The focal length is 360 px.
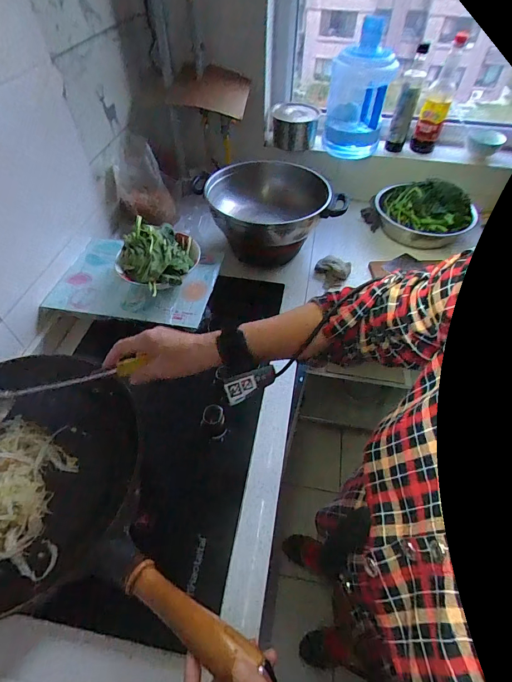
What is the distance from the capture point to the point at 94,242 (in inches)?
35.75

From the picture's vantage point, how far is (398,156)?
1.124m

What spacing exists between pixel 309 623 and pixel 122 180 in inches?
57.04

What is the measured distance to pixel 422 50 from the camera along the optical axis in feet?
3.044

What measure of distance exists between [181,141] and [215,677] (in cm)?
132.1

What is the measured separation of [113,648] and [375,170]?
131.5cm

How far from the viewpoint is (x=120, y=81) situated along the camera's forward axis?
0.944 m

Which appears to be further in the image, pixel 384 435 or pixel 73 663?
pixel 73 663

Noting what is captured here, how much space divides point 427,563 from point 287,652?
3.740ft

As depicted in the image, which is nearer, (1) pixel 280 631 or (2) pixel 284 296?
(2) pixel 284 296

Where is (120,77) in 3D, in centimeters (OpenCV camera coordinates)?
(-35.9, -69.8, 94.3)

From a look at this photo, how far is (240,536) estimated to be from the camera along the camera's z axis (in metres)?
0.576

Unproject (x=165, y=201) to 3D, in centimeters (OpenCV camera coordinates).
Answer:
(-26.1, -40.2, 102.6)

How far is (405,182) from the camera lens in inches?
45.29

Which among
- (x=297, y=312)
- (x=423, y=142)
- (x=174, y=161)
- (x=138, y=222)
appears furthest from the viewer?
(x=174, y=161)

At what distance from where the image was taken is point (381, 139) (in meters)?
1.092

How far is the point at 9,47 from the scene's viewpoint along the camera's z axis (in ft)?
2.063

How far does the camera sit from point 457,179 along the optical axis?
1150 millimetres

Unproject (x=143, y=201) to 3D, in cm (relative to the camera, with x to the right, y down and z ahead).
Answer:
(-31.7, -39.4, 100.5)

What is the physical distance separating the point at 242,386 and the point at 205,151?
1.072 meters

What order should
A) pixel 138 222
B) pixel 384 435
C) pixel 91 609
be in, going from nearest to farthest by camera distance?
1. pixel 384 435
2. pixel 91 609
3. pixel 138 222

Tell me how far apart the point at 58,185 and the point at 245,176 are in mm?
470
